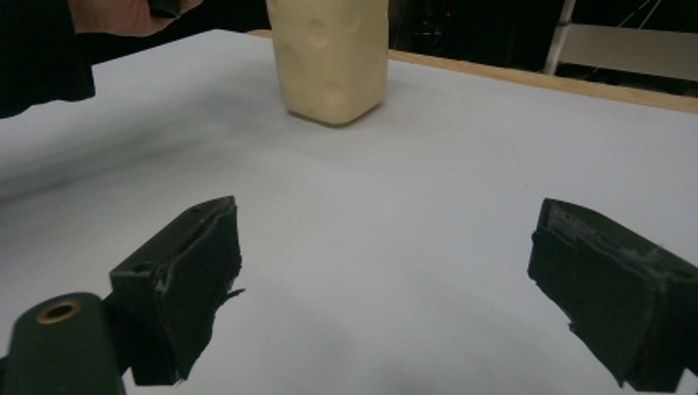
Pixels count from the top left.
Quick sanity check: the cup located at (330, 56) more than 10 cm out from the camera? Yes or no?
Yes
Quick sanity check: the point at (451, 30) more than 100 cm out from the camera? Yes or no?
Yes
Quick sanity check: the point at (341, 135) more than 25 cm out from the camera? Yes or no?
Yes
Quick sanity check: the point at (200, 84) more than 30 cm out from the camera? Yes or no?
Yes
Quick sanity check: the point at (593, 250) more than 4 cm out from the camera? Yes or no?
Yes
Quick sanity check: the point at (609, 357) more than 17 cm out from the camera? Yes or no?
No
